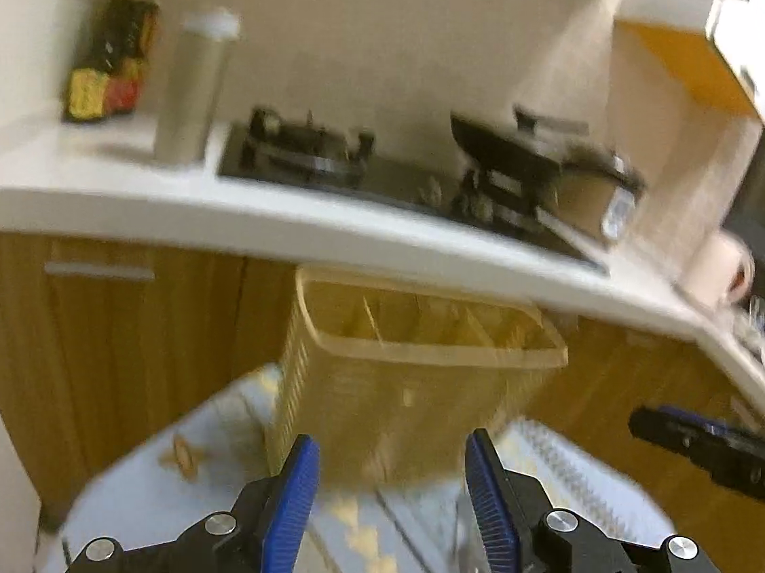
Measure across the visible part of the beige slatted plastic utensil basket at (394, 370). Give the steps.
Physical span ≈ 15.1 cm
Edges: (402, 485), (436, 288)
Apparent span = √((436 - 402)² + (485 - 288)²) = 200 px
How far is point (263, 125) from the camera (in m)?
0.615
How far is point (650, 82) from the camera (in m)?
1.004
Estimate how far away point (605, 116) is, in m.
1.059
